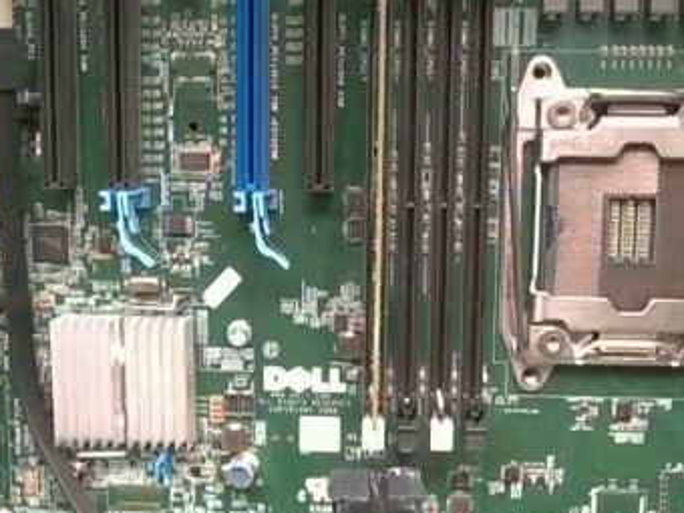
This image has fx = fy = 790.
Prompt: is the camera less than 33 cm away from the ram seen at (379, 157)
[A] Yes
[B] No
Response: A

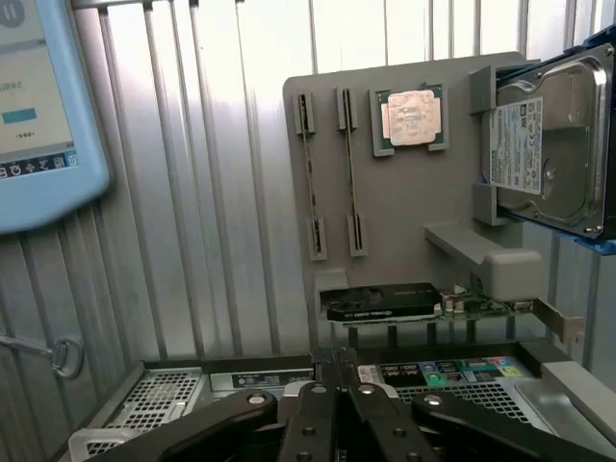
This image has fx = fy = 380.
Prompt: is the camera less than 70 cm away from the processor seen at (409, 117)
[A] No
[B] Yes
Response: B

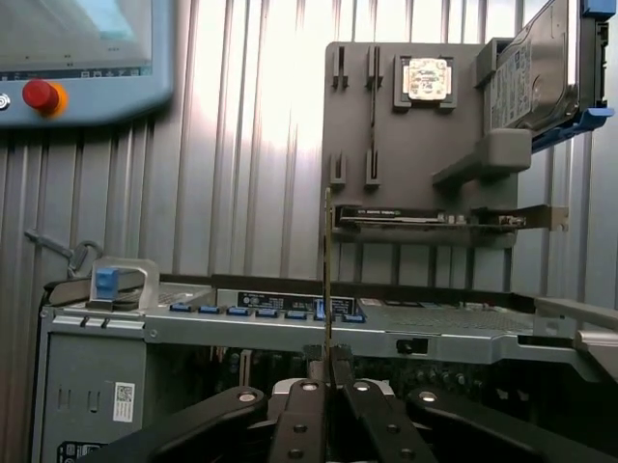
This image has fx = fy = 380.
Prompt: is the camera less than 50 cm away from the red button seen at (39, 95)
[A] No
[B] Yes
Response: B

